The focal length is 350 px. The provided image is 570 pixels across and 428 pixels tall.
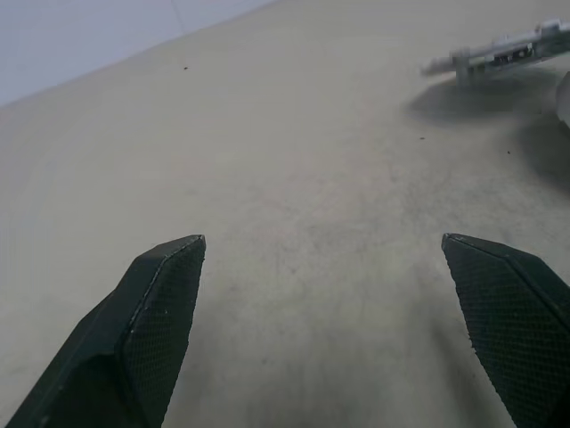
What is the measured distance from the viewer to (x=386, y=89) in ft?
0.745

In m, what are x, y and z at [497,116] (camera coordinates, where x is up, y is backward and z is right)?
(0.049, -0.175, 0.105)

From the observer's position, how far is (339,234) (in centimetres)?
14.5

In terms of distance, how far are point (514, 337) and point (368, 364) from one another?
44mm

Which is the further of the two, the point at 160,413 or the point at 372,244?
the point at 372,244

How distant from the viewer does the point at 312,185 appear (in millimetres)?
174

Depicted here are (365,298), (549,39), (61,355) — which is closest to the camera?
(61,355)

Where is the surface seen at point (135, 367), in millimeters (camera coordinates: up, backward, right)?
(-27, -61, -26)

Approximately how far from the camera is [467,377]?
9.4cm

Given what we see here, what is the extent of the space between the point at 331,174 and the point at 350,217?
0.111 ft

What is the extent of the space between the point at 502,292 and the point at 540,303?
10mm

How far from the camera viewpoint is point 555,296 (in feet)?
0.208

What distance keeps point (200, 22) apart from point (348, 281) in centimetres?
49.4

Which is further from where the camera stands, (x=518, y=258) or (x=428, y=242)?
(x=428, y=242)

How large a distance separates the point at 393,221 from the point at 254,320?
0.221 ft

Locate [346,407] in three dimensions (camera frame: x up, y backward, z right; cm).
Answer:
(-5.3, -9.6, 1.6)

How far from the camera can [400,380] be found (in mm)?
97

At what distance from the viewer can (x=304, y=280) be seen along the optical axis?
0.132m

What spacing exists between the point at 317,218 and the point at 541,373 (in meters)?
0.102

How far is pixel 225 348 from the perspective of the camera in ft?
0.383

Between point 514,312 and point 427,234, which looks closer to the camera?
point 514,312

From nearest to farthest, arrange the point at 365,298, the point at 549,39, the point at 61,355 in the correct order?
the point at 61,355 → the point at 365,298 → the point at 549,39

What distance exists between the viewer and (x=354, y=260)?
5.23 inches
